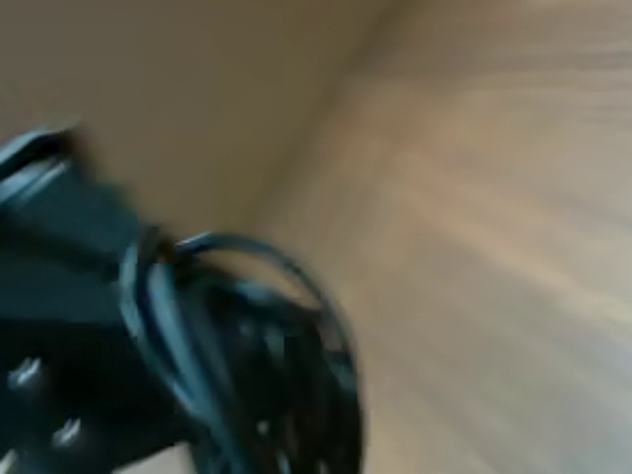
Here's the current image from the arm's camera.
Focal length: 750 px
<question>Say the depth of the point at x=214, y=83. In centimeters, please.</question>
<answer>It's 85.9cm away.</answer>
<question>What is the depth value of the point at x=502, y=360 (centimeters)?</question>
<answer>The point at x=502, y=360 sits about 37.3cm away.</answer>
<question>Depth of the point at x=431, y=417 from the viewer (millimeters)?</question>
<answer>Somewhere near 397mm.</answer>
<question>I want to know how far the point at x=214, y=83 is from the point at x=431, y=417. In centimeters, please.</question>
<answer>Estimated: 56.2cm.</answer>
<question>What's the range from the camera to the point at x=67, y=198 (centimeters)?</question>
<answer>Estimated at 18.5cm.</answer>
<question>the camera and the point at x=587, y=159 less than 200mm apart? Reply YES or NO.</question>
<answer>NO</answer>
